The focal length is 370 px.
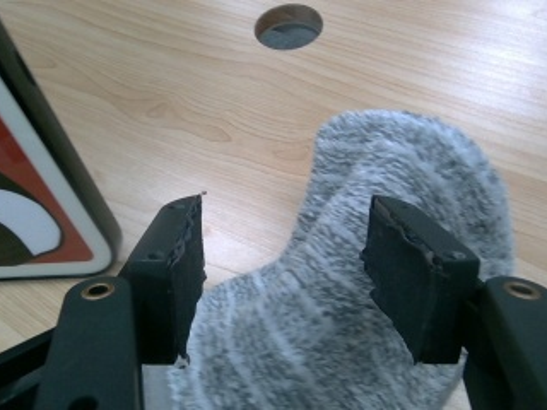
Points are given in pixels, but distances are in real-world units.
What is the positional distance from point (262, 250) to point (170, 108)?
120 millimetres

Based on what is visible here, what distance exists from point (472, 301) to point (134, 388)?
0.060 m

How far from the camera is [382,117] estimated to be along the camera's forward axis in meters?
0.131

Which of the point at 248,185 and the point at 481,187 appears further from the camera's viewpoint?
the point at 248,185

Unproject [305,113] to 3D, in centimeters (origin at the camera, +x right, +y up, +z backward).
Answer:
(1.9, 5.6, -23.0)

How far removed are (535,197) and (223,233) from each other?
0.159m

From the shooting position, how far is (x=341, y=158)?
14.2cm

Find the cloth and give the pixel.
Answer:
[339,243]

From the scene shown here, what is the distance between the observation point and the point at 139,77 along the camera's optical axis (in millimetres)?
261

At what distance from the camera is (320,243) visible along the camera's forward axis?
115 mm

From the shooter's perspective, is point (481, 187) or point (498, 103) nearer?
point (481, 187)

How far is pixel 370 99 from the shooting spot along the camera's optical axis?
0.229 metres

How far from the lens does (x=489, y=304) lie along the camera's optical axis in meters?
0.064

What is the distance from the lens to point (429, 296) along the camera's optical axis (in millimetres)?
72

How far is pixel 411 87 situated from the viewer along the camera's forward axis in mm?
230

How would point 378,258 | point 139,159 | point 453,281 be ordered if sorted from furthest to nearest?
point 139,159 > point 378,258 > point 453,281

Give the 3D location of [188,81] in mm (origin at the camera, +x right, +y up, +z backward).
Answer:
(-59, 86, -254)

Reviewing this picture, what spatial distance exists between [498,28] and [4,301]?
340 millimetres
